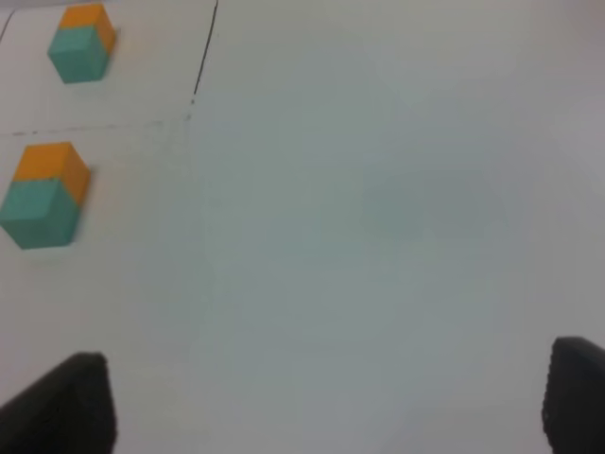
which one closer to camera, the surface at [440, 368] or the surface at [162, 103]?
The surface at [440, 368].
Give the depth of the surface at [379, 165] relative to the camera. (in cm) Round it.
Roughly 48cm.
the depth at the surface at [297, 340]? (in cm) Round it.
Roughly 39cm.
